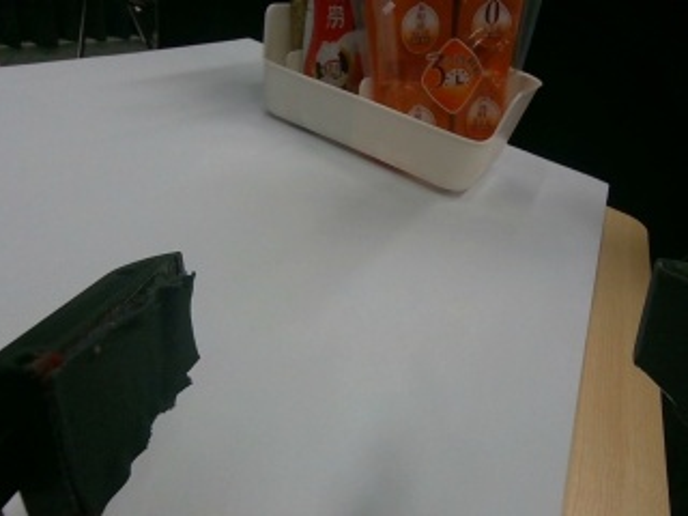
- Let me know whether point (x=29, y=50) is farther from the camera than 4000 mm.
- no
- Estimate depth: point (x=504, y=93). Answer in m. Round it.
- 0.36 m, roughly.
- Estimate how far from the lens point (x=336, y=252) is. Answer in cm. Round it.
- Point (x=336, y=252) sits about 30 cm away.
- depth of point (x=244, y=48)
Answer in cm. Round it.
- Around 61 cm.
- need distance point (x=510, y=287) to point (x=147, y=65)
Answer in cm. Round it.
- They're about 42 cm apart.
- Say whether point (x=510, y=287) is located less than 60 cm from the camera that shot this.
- yes
